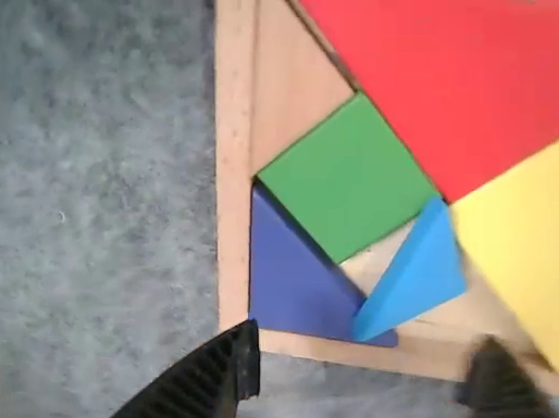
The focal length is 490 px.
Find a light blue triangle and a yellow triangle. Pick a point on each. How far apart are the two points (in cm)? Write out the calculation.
Light blue triangle: pixel (417, 273), depth ≈ 14.6 cm
Yellow triangle: pixel (542, 250), depth ≈ 14.3 cm
Offset in the image plane ≈ 3.5 cm
Depth offset = 14.6 - 14.3 = 0.3 cm
Total distance = √(offset in the image plane² + depth offset²) = √(3.5² + 0.3²) = 3.5 cm
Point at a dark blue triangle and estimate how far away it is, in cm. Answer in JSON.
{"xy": [292, 282], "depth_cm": 15.7}
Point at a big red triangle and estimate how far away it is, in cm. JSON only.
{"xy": [466, 76], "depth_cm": 12.1}
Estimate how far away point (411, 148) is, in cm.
13.1
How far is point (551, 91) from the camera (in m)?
0.121
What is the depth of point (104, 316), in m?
0.180
